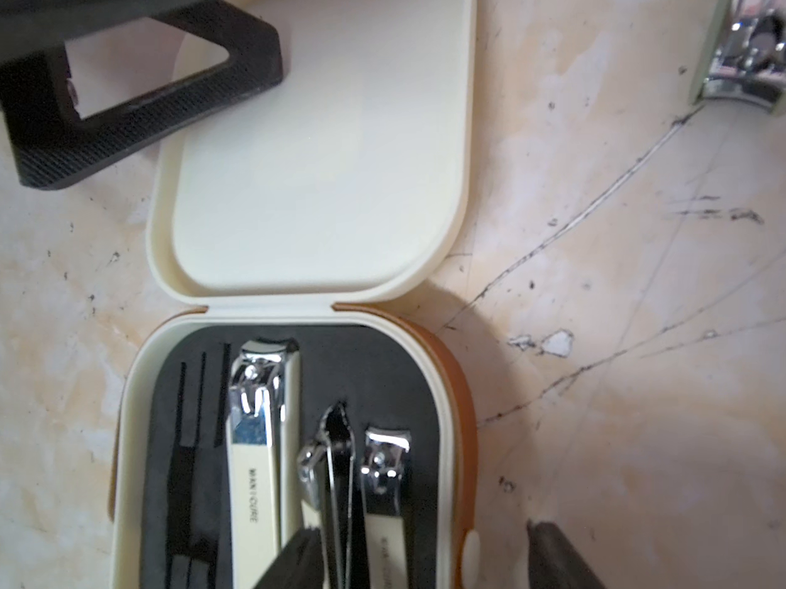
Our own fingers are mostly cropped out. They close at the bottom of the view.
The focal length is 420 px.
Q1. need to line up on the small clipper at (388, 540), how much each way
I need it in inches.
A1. 0.3 in left; 0.0 in up

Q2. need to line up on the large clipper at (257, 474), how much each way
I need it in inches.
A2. 1.6 in left; 0.3 in up

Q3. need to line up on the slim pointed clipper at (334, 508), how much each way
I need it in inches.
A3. 0.8 in left; 0.1 in up

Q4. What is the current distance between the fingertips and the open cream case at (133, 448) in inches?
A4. 3.7 in

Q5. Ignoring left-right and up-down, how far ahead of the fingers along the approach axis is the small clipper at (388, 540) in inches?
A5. 0.2 in

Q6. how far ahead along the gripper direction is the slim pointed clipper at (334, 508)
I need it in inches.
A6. 0.5 in

